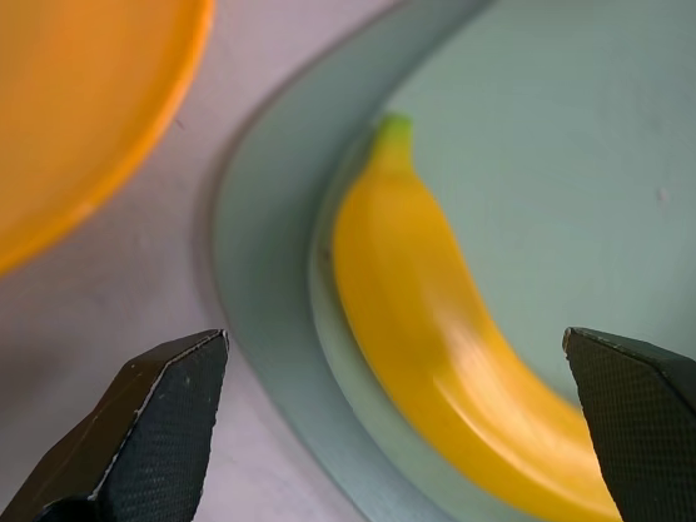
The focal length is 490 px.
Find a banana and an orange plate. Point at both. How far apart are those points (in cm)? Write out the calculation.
Banana: at (437, 353), depth ≈ 12.6 cm
Orange plate: at (70, 87), depth ≈ 12.3 cm
Difference across the image ≈ 11.6 cm
Depth difference = 12.6 - 12.3 = 0.3 cm
Distance = √(difference across the image² + depth difference²) = √(11.6² + 0.3²) = 11.6 cm
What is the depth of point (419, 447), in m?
0.147
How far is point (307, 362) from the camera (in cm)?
14.0
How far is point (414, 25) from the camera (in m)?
0.163
